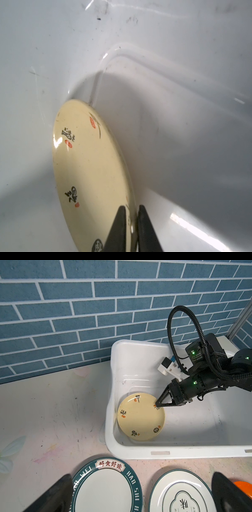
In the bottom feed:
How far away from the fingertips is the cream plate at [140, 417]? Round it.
Distance is 14in.

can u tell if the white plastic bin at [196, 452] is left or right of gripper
Going by the photo, right.

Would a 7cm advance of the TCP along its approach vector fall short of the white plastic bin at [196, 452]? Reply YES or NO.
YES

